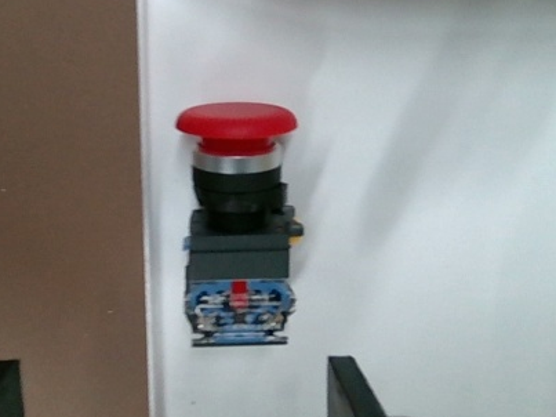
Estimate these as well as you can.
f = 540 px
1. Is the smooth white drawer @ (454, 118) on the left or right of the gripper as seen in the photo?
right
2. Is the round-capped red button @ (236, 221) on the left or right of the gripper as seen in the photo?
right
3. In the end effector's frame, where vertically is the smooth white drawer @ (454, 118) compared with the gripper's line of pointing? Give it in cm.
7.6 cm up
